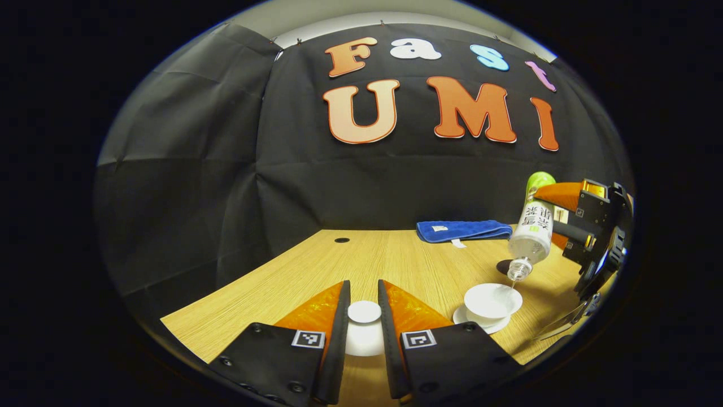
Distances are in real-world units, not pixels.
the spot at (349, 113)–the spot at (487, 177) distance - 61.8 centimeters
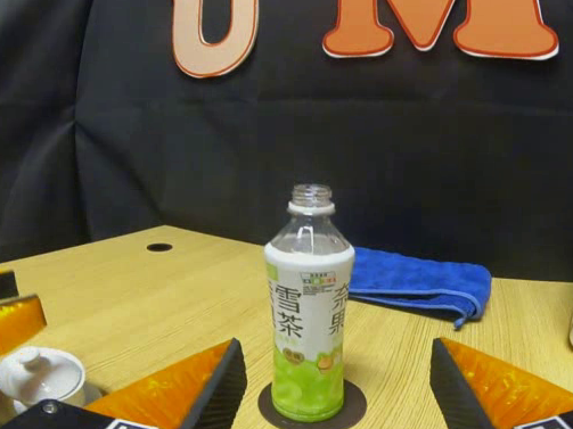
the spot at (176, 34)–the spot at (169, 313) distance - 63.4 centimeters
